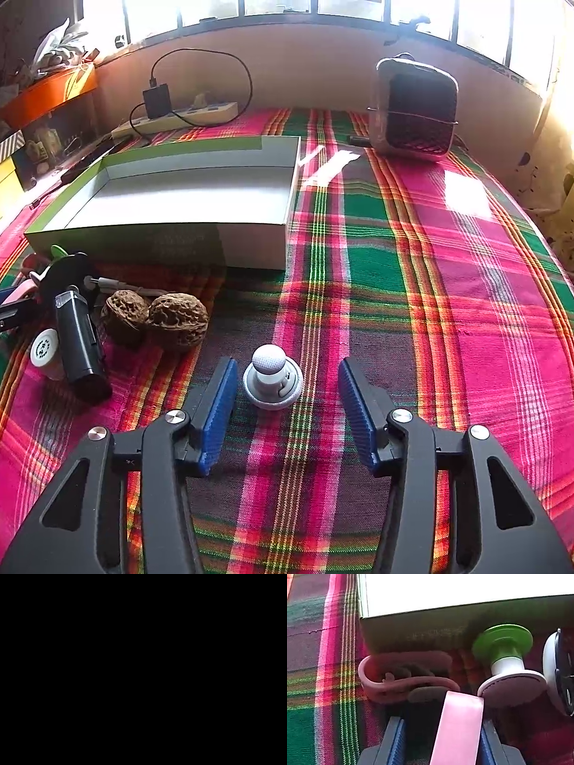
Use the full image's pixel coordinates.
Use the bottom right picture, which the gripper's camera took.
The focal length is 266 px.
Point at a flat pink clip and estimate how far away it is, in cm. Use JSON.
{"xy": [455, 744], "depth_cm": 10.1}
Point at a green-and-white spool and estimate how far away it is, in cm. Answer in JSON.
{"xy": [505, 658], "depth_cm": 12.6}
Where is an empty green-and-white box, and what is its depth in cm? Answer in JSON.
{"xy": [483, 619], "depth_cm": 14.2}
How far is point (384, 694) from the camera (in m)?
0.129
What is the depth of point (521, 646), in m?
0.134
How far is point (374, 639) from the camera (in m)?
0.134
